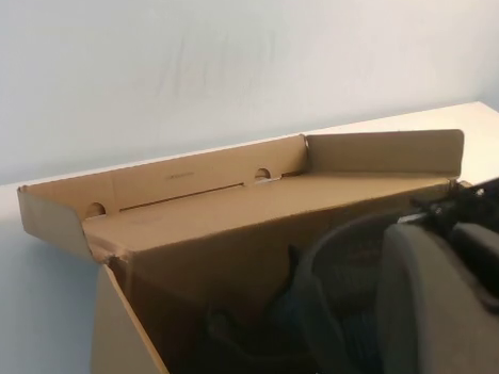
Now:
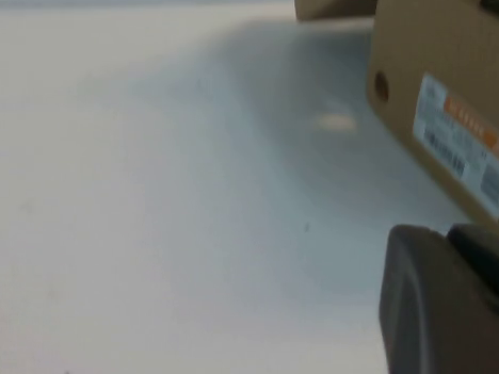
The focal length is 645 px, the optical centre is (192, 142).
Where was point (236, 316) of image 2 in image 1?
out of view
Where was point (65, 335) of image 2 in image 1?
out of view
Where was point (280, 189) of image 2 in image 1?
out of view
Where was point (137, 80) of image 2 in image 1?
out of view
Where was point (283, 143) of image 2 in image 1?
out of view
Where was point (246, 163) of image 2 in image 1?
out of view
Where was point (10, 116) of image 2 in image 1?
out of view
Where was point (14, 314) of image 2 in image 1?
out of view
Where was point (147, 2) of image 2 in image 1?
out of view
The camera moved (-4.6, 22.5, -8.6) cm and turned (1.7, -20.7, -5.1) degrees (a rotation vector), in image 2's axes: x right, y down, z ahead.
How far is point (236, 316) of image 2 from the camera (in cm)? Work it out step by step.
In image 1: out of view, so can't triangulate
Depth ~ 33.0 cm
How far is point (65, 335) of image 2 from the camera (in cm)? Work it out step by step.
In image 1: out of view, so can't triangulate
Depth ~ 32.0 cm
